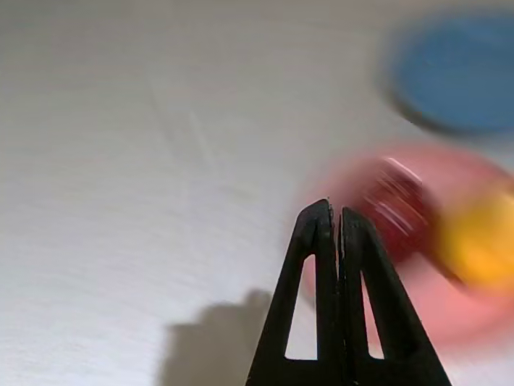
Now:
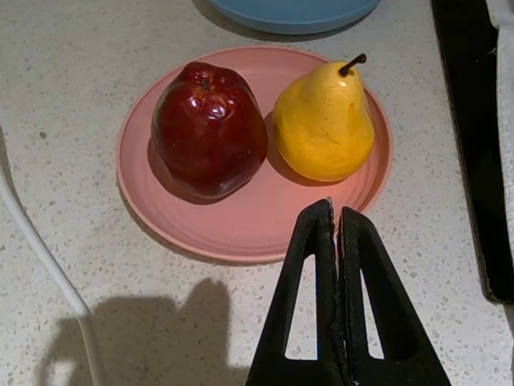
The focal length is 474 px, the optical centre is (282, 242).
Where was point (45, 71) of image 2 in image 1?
[250, 140]
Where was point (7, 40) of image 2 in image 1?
[225, 109]
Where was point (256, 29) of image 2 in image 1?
[441, 129]
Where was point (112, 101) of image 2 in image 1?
[301, 176]
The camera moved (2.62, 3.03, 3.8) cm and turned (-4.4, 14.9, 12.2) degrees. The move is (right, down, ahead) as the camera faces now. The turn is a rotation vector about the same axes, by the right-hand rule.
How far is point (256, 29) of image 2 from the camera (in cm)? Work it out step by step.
Same point in image 1: (441, 129)
Lens distortion: small
With the camera's turn undone = (441, 129) rotated by (4.4, -14.9, -12.2) degrees = (285, 78)
Shift in y = 78 − 29 = 49 px
Pixels from centre = 78 − 242 = -164 px
Depth = (focal length × move down − pixels from centre × move ahead) ÷ shift = (474 × 3.03 − (-164) × 3.8) ÷ 49 = (1436.22 − (-623.2)) ÷ 49 = 2059.42 ÷ 49 = 42.0 cm
